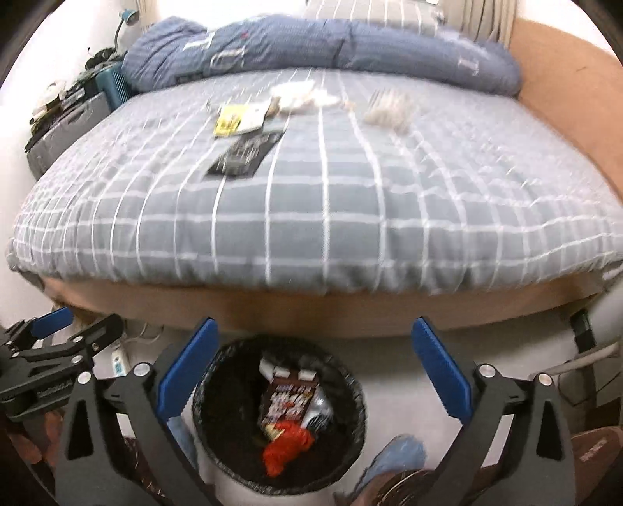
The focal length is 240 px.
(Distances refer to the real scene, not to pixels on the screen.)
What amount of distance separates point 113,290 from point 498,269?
1.790 feet

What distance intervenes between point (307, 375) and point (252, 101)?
561 mm

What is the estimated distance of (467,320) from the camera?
0.356 meters

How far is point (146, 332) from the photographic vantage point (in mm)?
630

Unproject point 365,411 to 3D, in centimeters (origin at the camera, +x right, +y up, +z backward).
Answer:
(7.5, -24.9, -31.6)

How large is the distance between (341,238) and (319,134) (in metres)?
0.168

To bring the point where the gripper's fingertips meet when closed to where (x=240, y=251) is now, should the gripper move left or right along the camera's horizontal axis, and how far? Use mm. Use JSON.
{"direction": "left", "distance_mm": 68}

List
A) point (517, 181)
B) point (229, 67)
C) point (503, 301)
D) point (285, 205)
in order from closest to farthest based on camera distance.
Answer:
1. point (285, 205)
2. point (517, 181)
3. point (503, 301)
4. point (229, 67)

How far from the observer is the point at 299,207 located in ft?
0.653

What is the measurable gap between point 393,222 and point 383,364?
0.521m

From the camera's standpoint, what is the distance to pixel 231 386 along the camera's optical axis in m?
0.392

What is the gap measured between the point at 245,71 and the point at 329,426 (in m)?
1.137

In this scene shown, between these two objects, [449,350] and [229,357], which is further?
[229,357]

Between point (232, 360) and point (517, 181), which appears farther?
point (232, 360)

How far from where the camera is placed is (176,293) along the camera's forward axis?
275 mm

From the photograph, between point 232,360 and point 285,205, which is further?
point 232,360

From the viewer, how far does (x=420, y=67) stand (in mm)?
663

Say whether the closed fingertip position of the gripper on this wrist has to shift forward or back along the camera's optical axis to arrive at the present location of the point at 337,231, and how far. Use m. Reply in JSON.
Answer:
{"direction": "forward", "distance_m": 0.067}

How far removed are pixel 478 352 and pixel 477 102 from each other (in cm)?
87.1

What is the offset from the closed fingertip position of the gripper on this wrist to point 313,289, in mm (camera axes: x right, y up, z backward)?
(-5, 4, -88)

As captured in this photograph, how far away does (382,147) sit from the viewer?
25.9cm

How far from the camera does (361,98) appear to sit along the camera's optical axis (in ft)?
1.342

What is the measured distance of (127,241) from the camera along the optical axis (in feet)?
0.653

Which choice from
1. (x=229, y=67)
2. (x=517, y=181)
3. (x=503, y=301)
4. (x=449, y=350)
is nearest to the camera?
(x=449, y=350)

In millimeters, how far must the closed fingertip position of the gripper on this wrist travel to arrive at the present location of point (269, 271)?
89

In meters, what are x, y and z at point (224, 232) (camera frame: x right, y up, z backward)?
(-0.081, 0.019, -0.199)

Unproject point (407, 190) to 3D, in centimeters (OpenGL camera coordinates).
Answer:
(8.7, 6.0, -21.4)
